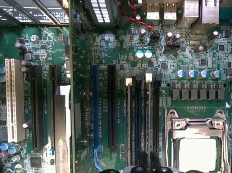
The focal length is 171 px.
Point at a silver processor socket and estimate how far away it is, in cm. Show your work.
Position in the image: (196, 146)
Edges: (164, 145), (227, 145)
Size in pixels = 227 - 164 = 63 px
Physical size ≈ 7.3 cm
Depth = focal length · physical size / size in pixels = 171 · 7.3 / 63 = 19.8 cm
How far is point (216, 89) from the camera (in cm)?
19.5
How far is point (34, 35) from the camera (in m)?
0.181
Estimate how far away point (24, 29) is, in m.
0.182
